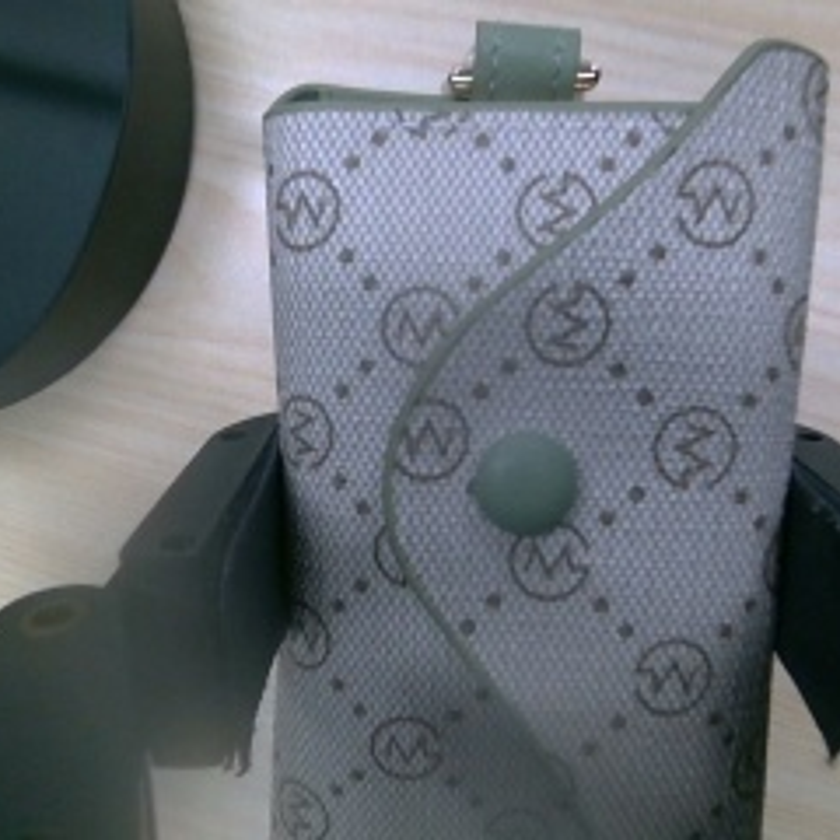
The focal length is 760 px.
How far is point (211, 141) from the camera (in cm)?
17.7
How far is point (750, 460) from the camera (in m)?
0.075
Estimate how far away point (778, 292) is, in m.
0.072
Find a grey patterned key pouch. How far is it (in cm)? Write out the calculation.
Pixel: (544, 250)
Endpoints: (281, 432), (792, 432)
Size in pixels = 792 - 281 = 511 px
Real size ~ 5.2 cm
Depth = focal length * real size / size in pixels = 760 * 5.2 / 511 = 7.7 cm
